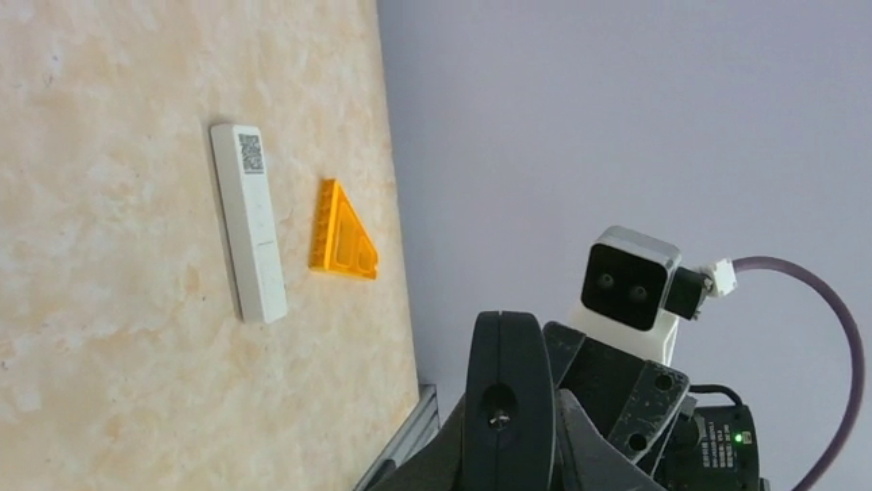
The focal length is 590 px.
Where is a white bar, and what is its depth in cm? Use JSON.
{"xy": [249, 223], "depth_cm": 43.5}
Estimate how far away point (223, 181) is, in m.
0.43
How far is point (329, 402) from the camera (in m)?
0.60
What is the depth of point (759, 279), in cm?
81.8
